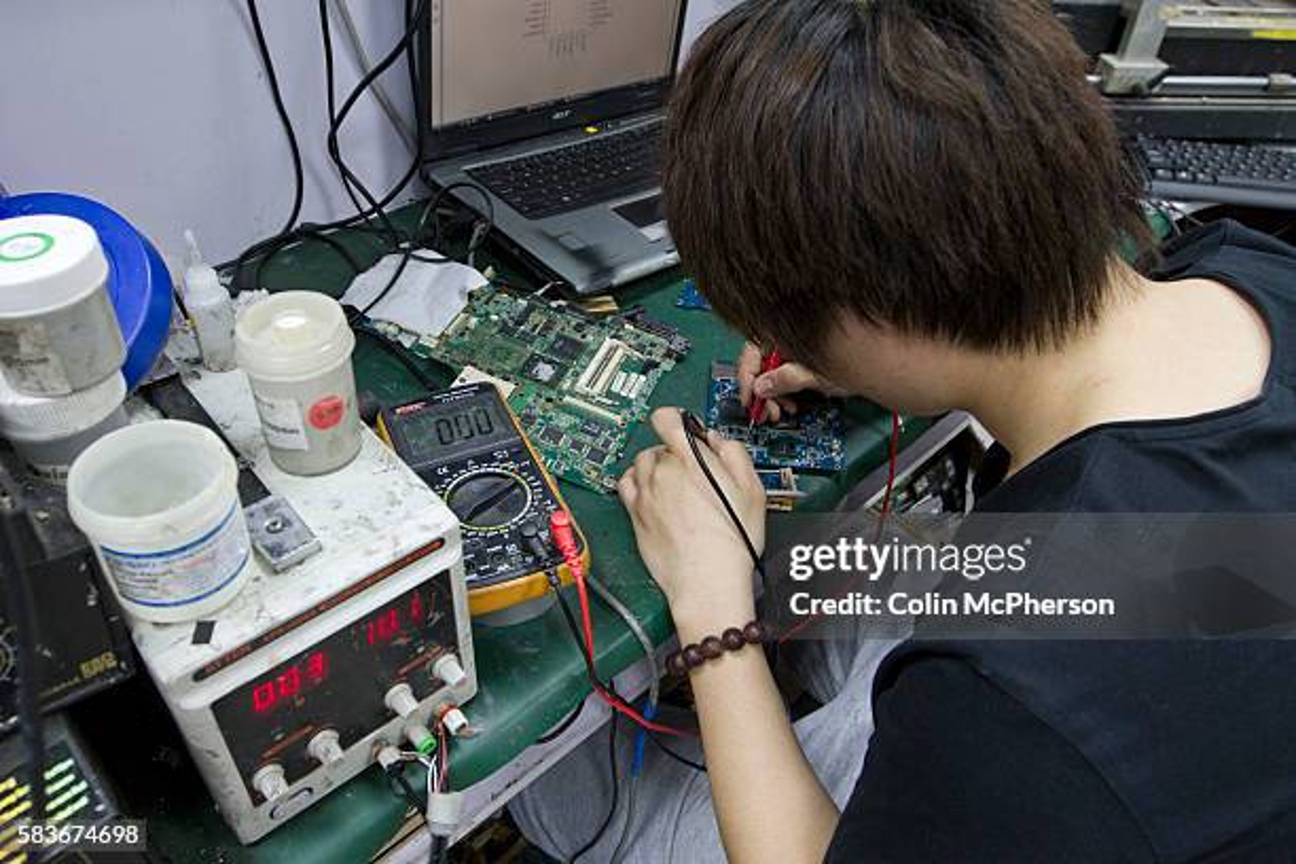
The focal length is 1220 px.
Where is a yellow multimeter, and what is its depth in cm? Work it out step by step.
Location: (486, 490)
Opposite edges: (435, 394), (541, 596)
Apparent size = sqrt((541 - 435)^2 + (596 - 394)^2) = 228 px
Real size ≈ 17.2 cm
Distance = focal length * real size / apparent size = 1220 * 17.2 / 228 = 92.0 cm
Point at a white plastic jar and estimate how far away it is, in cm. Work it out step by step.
Location: (164, 517)
Opposite edges: (123, 428), (206, 613)
Apparent size = sqrt((206 - 123)^2 + (613 - 428)^2) = 203 px
Real size ≈ 11.7 cm
Distance = focal length * real size / apparent size = 1220 * 11.7 / 203 = 70.3 cm
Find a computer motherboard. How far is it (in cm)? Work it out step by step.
Location: (564, 373)
Opposite edges: (454, 320), (646, 414)
Apparent size = sqrt((646 - 454)^2 + (414 - 320)^2) = 214 px
Real size ≈ 19.6 cm
Distance = focal length * real size / apparent size = 1220 * 19.6 / 214 = 111.7 cm
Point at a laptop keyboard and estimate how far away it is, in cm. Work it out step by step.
Location: (577, 172)
Opposite edges: (486, 187), (659, 155)
Apparent size = sqrt((659 - 486)^2 + (187 - 155)^2) = 176 px
Real size ≈ 19.1 cm
Distance = focal length * real size / apparent size = 1220 * 19.1 / 176 = 132.4 cm
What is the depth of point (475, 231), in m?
1.26
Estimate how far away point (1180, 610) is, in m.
0.79
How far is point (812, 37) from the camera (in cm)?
78.3
